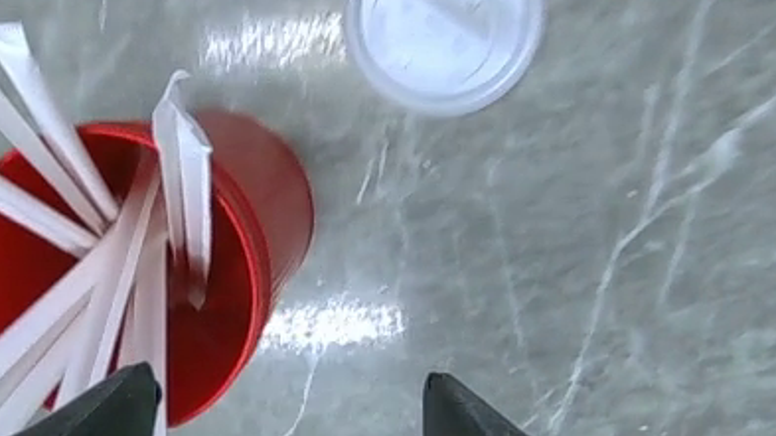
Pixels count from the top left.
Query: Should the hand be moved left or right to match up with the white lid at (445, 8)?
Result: right
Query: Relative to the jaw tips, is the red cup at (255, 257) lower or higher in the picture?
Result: higher
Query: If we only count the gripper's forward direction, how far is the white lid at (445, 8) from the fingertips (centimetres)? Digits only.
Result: 25.3
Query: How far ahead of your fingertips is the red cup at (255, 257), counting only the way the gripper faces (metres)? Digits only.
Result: 0.090
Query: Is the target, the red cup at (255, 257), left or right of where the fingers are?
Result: left
